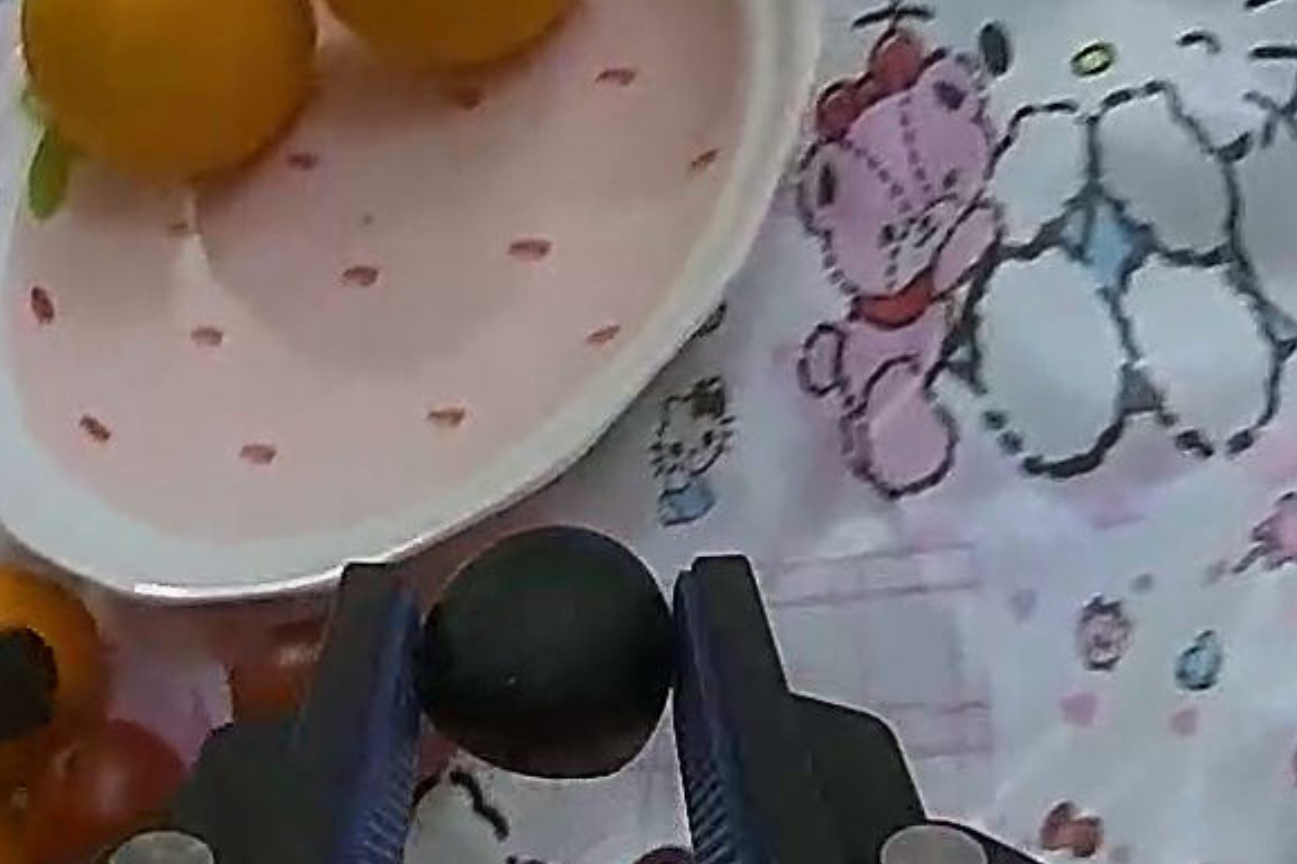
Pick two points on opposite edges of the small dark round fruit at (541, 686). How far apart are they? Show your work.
Actual span ~ 2.3 cm
Opposite edges: (522, 775), (577, 527)
Apparent span = sqrt((577 - 522)**2 + (775 - 527)**2) = 254 px
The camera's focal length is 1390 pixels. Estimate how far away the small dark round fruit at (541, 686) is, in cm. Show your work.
Distance from the camera = focal length * actual span / apparent span = 1390 * 2.3 / 254 = 12.6 cm
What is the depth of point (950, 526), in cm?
19.0
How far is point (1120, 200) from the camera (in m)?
0.20
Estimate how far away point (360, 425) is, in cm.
25.3
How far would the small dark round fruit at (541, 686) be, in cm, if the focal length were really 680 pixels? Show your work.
Distance from the camera = focal length * actual span / apparent span = 680 * 2.3 / 254 = 6.2 cm
